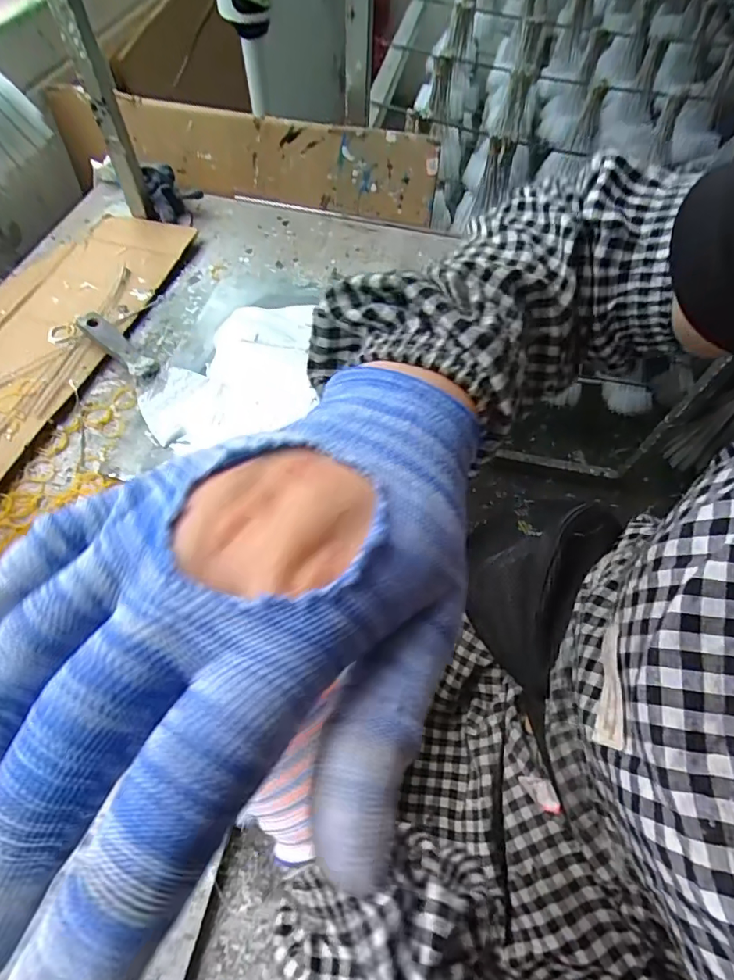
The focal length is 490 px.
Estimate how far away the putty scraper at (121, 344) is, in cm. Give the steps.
Edge pixels: (82, 316), (153, 377)
True size ≈ 10.7 cm
Size in the image = sqrt((153 - 82)^2 + (377 - 316)^2) = 94 px
Depth = focal length * true size / size in the image = 490 * 10.7 / 94 = 55.8 cm
